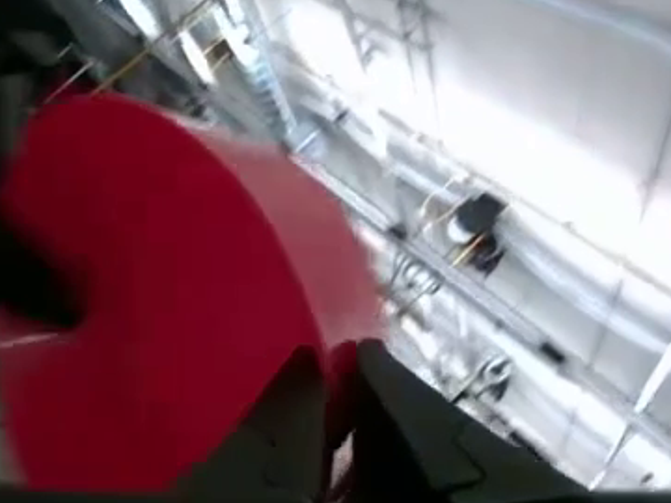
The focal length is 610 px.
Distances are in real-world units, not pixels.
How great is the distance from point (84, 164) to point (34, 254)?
30 millimetres

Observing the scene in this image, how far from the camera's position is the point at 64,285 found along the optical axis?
0.156 m

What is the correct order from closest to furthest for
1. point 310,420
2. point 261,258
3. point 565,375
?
1. point 310,420
2. point 261,258
3. point 565,375

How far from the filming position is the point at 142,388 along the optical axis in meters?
0.152

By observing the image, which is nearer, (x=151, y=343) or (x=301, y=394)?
(x=301, y=394)

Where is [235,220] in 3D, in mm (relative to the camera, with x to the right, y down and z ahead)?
(-22, -7, 131)

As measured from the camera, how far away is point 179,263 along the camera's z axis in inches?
5.59

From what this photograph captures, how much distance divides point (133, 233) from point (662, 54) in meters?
3.004

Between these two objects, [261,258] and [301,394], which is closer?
[301,394]

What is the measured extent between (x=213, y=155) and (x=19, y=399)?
90 mm

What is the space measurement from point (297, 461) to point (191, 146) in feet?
0.273

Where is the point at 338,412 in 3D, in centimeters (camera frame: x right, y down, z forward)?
(0.0, 2.5, 9.3)

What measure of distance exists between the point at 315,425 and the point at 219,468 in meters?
0.016

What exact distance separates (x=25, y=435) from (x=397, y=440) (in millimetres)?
124

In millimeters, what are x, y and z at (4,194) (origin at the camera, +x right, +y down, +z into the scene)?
(-92, -16, 158)

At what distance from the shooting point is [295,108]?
5.025 metres

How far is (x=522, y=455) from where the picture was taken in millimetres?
68

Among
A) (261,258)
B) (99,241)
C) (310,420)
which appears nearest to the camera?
(310,420)

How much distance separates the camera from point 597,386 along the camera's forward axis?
4.516 metres

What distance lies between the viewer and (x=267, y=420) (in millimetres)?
73

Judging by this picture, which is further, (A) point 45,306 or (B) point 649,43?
(B) point 649,43

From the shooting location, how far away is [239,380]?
0.454ft

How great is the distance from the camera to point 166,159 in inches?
5.24
